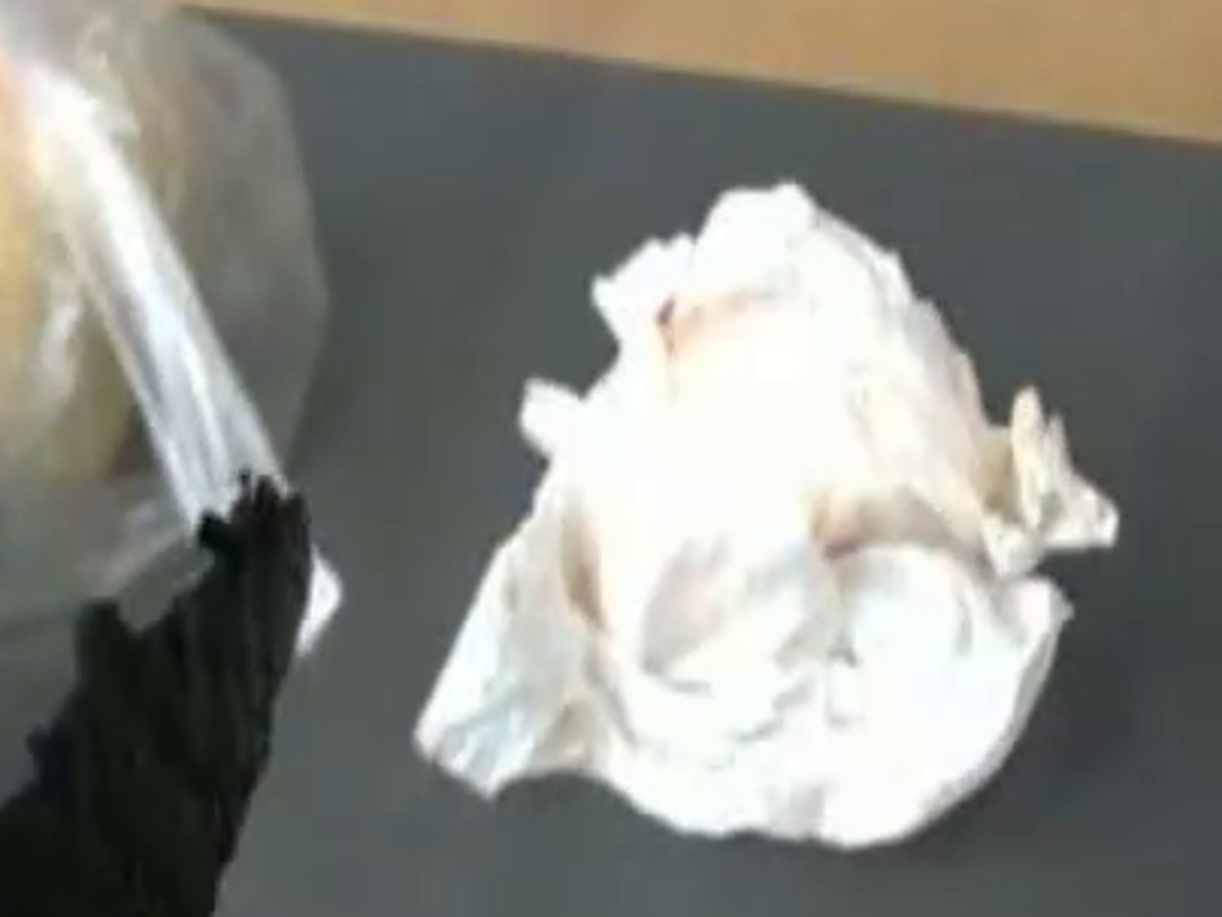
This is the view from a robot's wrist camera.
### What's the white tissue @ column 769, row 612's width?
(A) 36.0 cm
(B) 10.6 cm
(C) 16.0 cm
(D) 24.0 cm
B

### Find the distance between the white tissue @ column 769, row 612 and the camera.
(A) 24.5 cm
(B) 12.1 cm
A

